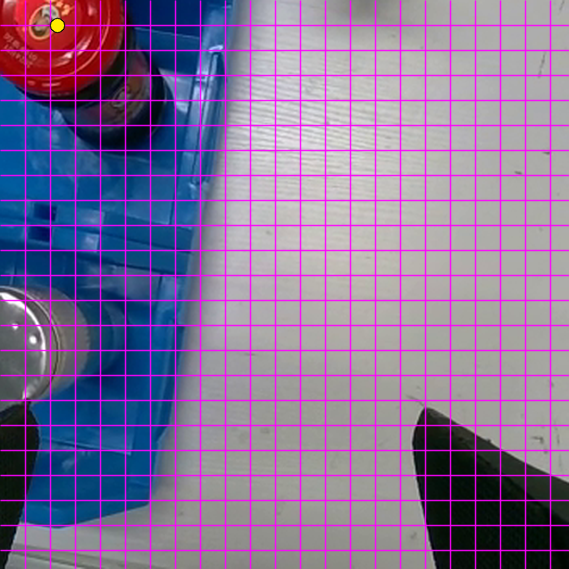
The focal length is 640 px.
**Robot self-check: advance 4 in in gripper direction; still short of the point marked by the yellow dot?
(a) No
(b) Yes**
b

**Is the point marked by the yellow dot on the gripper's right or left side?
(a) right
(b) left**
b

